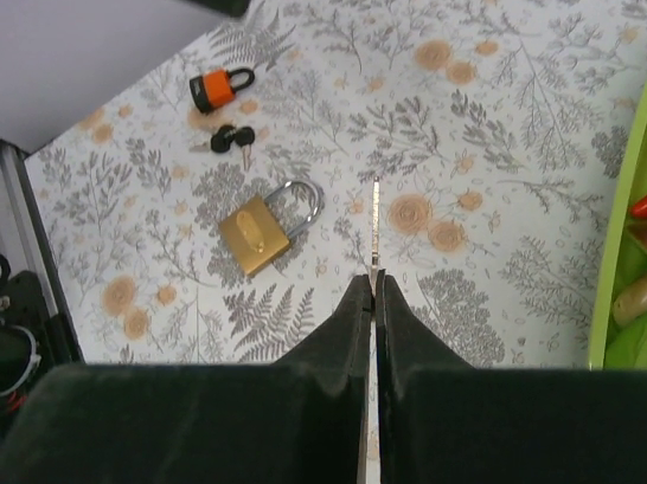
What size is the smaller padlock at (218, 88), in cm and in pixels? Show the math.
True size ≈ 7.2 cm
Endpoints: (192, 98), (254, 77)
Apparent size = √((254 − 192)² + (98 − 77)²) = 65 px
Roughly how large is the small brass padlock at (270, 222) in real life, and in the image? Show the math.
True size ≈ 10.1 cm
Endpoints: (232, 251), (319, 188)
Apparent size = √((319 − 232)² + (251 − 188)²) = 107 px
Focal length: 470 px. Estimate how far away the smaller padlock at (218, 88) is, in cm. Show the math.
Distance from the camera = focal length × true size ÷ apparent size = 470 × 7.2 ÷ 65 = 52.1 cm
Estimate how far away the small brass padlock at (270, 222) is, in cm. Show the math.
Distance from the camera = focal length × true size ÷ apparent size = 470 × 10.1 ÷ 107 = 44.4 cm
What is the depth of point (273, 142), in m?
0.493
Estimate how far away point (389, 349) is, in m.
0.088
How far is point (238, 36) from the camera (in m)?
0.571
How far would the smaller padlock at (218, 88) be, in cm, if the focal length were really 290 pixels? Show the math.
Distance from the camera = focal length × true size ÷ apparent size = 290 × 7.2 ÷ 65 = 32.1 cm
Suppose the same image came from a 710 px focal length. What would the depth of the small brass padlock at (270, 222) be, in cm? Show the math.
Distance from the camera = focal length × true size ÷ apparent size = 710 × 10.1 ÷ 107 = 67.0 cm
